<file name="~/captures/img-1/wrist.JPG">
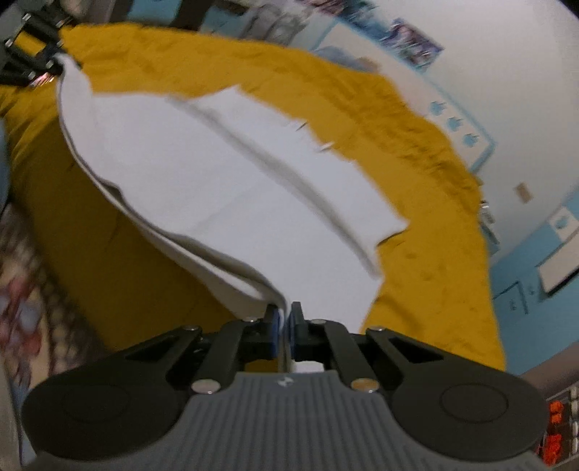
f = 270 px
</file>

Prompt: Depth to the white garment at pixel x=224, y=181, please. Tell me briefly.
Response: Approximately 35.8 centimeters.

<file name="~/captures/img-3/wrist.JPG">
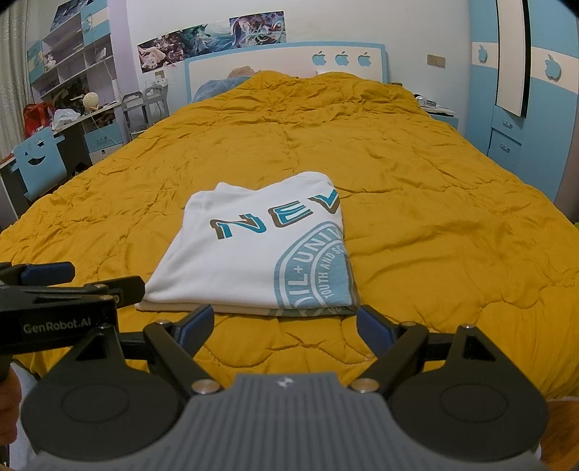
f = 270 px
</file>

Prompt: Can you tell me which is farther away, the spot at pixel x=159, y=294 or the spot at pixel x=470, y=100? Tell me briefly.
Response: The spot at pixel x=470, y=100, I'd say.

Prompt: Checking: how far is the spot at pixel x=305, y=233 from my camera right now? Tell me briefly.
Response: Roughly 33.4 centimeters from the viewpoint.

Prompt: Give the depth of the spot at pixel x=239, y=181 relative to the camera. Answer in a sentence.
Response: The camera is 59.7 centimeters from the spot at pixel x=239, y=181.

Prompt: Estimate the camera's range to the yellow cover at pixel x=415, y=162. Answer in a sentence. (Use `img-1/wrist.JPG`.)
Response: It's 108.4 centimeters away.

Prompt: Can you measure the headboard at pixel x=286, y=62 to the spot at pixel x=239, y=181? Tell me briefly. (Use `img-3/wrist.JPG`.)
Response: About 167.7 centimeters.

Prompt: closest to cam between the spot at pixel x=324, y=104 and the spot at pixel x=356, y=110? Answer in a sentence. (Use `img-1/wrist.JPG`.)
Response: The spot at pixel x=324, y=104 is closest.

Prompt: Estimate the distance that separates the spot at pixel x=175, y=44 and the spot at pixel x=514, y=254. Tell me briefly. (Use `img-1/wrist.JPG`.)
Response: Best guess: 264.2 centimeters.

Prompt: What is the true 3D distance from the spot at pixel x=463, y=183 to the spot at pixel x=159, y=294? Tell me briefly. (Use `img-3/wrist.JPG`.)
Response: About 62.0 centimeters apart.

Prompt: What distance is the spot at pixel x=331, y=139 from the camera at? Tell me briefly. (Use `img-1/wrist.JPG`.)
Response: About 72.2 centimeters from the camera.

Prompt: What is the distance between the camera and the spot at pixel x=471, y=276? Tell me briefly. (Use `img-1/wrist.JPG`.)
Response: 64.4 centimeters.

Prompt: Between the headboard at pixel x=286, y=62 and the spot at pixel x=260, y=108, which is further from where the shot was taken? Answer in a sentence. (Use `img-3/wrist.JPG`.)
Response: The more distant is the headboard at pixel x=286, y=62.

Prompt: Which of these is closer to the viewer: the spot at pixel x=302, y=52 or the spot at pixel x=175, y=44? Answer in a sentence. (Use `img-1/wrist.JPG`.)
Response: The spot at pixel x=175, y=44 is closer.

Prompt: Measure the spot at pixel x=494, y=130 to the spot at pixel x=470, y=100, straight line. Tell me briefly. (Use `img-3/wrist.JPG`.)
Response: Looks like 43.5 centimeters.

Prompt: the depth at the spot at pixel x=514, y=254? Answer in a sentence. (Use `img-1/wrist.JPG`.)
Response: The depth is 168.1 centimeters.

